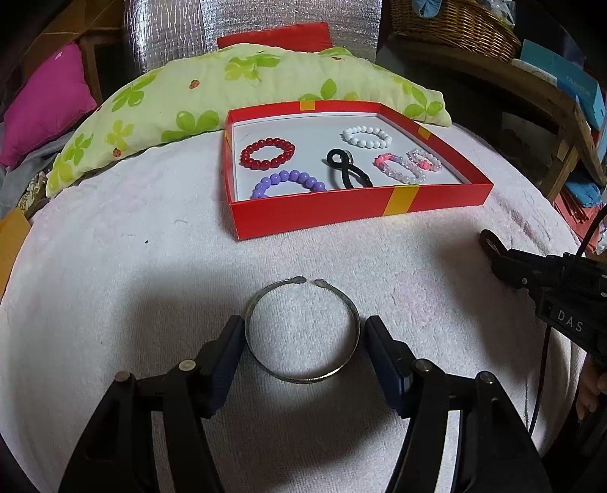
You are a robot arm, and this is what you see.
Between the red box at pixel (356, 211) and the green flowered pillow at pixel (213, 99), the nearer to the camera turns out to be the red box.
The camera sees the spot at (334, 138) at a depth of 263 mm.
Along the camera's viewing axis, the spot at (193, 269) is 147 mm out.
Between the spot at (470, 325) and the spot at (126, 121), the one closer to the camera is the spot at (470, 325).
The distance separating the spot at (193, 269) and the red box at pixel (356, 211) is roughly 123 mm.
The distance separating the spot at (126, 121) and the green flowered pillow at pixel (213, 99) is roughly 157 mm.
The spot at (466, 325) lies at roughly 119 mm from the camera.
